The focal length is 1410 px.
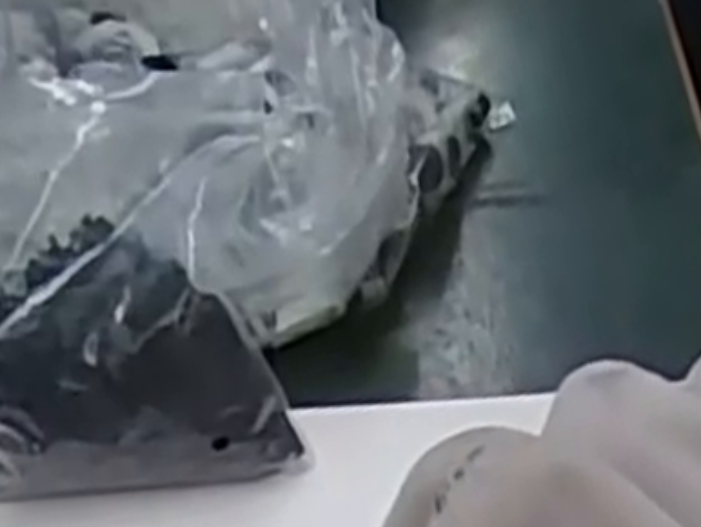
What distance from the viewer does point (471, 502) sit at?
23.9 centimetres

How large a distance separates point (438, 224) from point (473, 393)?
8.1cm

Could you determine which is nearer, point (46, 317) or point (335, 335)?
point (46, 317)

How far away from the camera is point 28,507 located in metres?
0.39

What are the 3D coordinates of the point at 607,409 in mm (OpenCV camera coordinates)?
(52, 30, 281)

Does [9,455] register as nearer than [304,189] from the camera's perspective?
Yes

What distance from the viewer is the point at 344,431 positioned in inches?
15.72

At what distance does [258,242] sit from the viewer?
410 mm

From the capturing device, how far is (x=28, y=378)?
365mm

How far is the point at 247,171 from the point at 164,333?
6.2 centimetres

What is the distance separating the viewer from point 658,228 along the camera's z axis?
47.1cm

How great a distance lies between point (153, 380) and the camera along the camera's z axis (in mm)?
367

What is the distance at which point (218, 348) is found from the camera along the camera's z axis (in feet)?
1.23

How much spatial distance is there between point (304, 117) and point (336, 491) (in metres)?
0.11

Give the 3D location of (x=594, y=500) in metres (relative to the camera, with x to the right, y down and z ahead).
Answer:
(0.042, 0.041, 0.237)

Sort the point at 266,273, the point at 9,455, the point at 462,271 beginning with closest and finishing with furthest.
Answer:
1. the point at 9,455
2. the point at 266,273
3. the point at 462,271

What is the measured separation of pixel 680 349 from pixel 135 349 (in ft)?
0.57

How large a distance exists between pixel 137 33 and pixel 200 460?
214mm

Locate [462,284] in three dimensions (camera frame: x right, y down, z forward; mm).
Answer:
(36, 7, 454)

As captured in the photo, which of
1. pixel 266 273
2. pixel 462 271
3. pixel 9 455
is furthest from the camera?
pixel 462 271

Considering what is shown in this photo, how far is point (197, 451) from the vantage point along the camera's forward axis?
376 millimetres

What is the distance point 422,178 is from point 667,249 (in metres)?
0.09

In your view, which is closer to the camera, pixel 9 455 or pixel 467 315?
pixel 9 455
